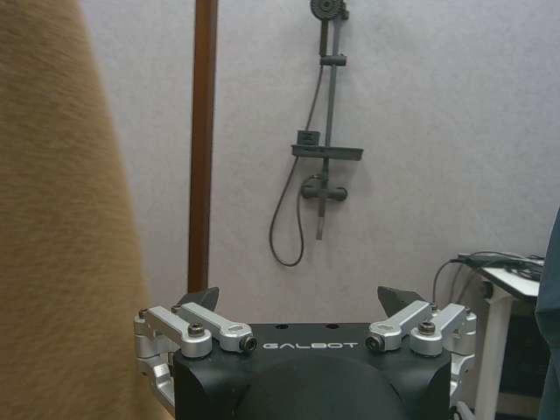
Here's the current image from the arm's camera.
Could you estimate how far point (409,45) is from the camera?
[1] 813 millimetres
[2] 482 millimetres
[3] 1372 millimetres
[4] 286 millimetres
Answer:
3
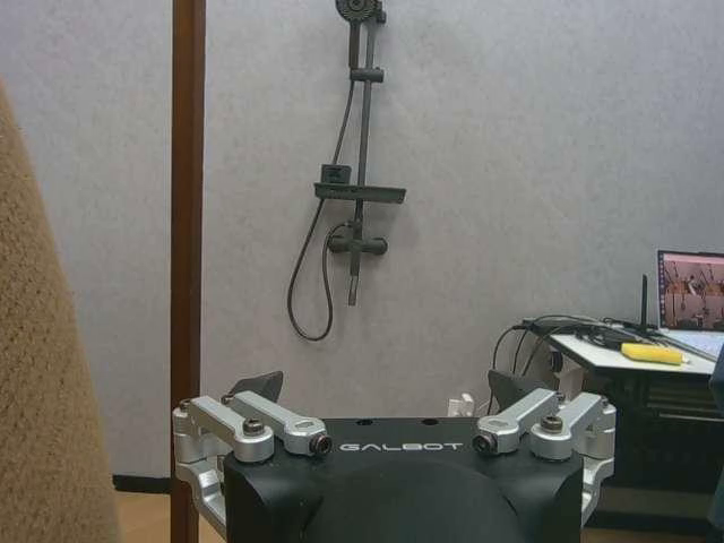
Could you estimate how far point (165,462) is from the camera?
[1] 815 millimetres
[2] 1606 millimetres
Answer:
2
